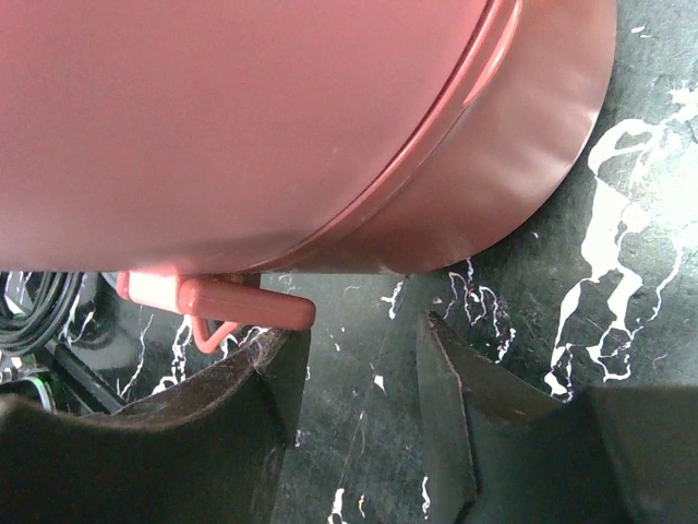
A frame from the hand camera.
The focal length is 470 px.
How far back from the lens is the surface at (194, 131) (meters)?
approximately 0.067 m

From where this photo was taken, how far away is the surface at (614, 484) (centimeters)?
approximately 3.0 cm

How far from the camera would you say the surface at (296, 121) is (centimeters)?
approximately 7.4 cm

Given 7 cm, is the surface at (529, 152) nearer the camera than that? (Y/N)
N

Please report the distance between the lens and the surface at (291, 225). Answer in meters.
approximately 0.090 m

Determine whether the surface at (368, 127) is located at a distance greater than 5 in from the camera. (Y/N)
N

